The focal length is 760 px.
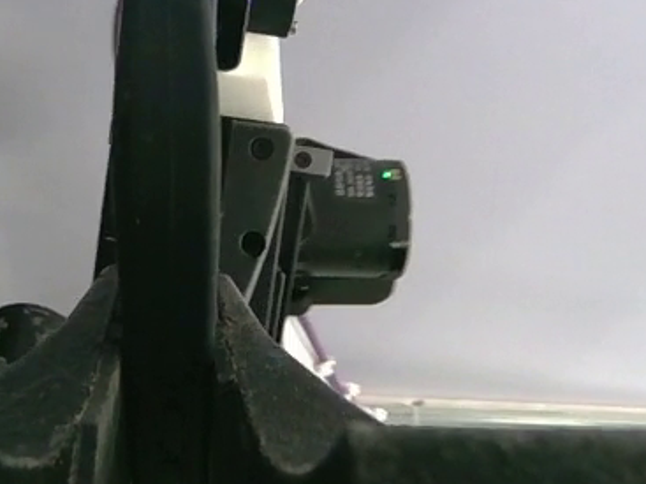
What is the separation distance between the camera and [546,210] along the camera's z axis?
0.763m

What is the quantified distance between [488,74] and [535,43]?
0.146ft

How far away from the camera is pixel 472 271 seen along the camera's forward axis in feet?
2.604

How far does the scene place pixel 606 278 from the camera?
817 mm

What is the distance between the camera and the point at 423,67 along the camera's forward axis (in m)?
0.669

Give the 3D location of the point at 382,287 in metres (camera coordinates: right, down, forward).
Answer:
(0.027, 0.022, 0.384)

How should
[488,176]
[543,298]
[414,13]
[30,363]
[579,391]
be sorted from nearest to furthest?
[30,363] < [414,13] < [488,176] < [543,298] < [579,391]

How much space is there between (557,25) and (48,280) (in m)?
0.528

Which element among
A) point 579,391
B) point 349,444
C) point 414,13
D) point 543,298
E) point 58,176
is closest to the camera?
point 349,444

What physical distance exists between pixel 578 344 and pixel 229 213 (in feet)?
2.259

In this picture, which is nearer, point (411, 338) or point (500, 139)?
point (500, 139)

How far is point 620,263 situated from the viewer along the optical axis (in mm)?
808

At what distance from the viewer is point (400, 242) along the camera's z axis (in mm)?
355

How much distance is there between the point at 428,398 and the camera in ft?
2.893

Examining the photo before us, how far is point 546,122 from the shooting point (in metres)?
0.711

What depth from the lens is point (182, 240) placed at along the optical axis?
90mm

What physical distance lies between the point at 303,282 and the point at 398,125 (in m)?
0.351

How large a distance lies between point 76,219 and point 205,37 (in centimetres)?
66.3

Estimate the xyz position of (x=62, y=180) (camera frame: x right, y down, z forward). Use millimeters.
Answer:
(-246, -58, 691)

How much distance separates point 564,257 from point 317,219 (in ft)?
1.665

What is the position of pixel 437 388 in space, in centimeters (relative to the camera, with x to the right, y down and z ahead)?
(11.9, 15.7, 87.3)

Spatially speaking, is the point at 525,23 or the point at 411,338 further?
the point at 411,338

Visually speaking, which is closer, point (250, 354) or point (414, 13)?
point (250, 354)
